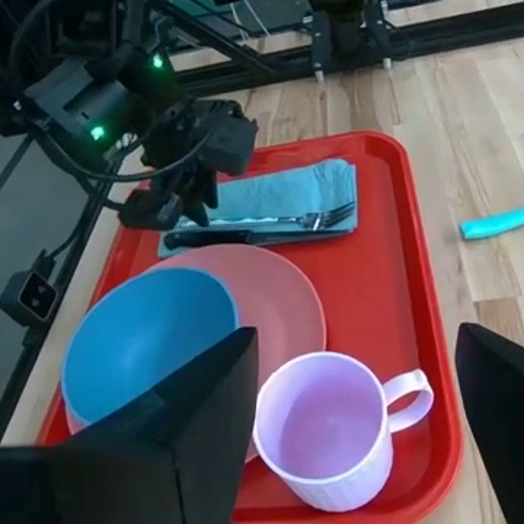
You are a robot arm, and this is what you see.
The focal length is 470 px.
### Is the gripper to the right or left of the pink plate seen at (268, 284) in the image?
right

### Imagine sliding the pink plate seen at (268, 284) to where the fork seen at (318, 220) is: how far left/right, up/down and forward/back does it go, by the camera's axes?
50 mm right, then 68 mm up, then 47 mm forward

